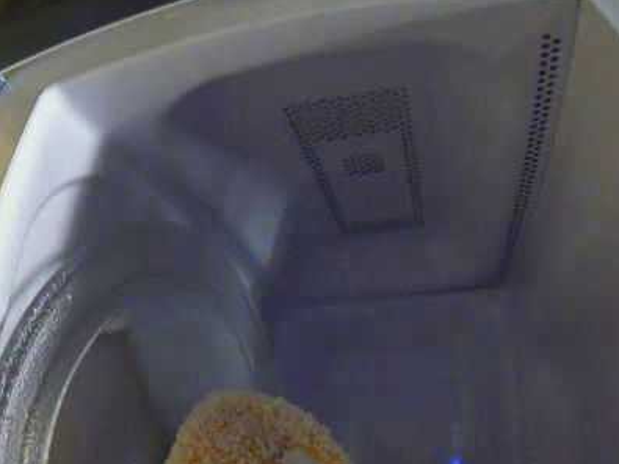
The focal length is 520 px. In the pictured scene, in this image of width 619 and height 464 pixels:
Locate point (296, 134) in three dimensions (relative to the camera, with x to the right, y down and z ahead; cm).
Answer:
(-0.4, -4.2, 18.7)

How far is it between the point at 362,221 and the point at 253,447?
0.539 ft

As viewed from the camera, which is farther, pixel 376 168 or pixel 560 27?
pixel 376 168

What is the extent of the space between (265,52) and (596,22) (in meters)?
0.096

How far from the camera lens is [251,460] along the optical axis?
0.339 feet

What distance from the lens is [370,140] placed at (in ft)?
0.632

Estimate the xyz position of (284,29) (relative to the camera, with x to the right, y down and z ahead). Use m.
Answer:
(-0.006, -0.067, 0.133)

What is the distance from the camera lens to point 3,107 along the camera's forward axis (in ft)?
0.461

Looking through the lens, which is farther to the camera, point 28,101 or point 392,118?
point 392,118

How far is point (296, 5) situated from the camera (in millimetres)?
127

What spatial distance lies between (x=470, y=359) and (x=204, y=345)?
17.4cm

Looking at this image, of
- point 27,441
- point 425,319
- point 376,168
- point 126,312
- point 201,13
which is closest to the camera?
point 27,441

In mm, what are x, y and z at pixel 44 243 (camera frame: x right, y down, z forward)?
(-76, 1, 130)

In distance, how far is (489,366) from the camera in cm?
29.2

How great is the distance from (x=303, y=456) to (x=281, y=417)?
1.4cm

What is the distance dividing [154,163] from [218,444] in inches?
4.73

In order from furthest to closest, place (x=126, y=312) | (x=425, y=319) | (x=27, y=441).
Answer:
(x=425, y=319)
(x=126, y=312)
(x=27, y=441)

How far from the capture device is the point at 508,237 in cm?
25.5

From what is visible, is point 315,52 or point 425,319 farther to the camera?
point 425,319

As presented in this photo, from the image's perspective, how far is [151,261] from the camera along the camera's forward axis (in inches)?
7.06

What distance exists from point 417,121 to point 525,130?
0.042 metres

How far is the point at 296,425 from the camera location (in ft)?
0.374

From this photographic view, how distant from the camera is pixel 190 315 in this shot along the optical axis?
8.03 inches
